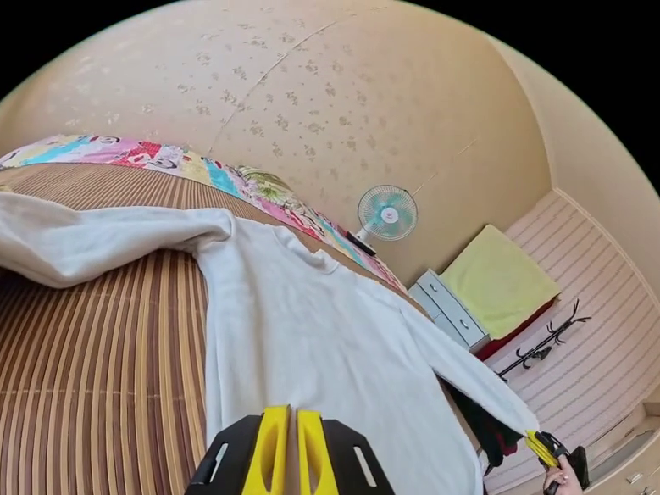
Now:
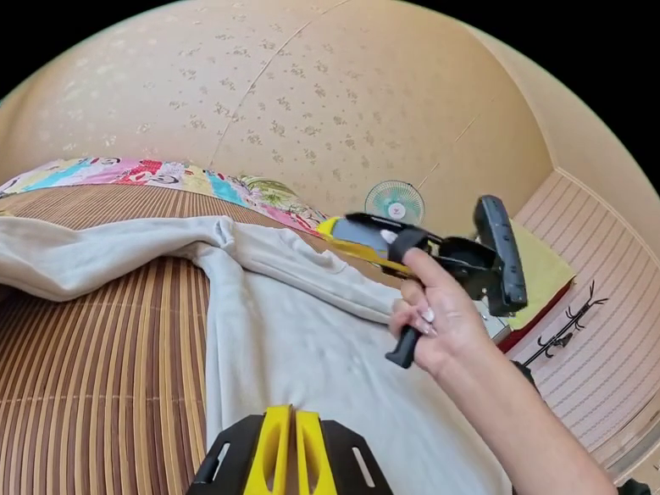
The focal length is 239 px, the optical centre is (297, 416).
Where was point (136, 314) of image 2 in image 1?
[135, 308]
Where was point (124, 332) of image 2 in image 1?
[123, 326]
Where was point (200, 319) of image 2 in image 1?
[198, 316]
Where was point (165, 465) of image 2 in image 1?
[168, 464]
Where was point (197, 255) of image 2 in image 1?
[198, 251]
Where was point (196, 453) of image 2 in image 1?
[197, 452]
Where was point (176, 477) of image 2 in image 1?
[178, 476]
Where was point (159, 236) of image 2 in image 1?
[160, 226]
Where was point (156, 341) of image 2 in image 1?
[155, 336]
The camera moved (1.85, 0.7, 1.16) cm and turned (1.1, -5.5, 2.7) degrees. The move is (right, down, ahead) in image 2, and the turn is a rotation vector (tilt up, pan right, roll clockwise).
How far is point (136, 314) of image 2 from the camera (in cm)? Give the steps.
Match in image 1: (135, 308)
Lens distortion: too large to triangulate
Depth by eye ≈ 22.1 cm
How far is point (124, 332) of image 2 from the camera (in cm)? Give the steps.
Match in image 1: (123, 326)
Lens distortion: too large to triangulate
Depth by eye ≈ 20.3 cm
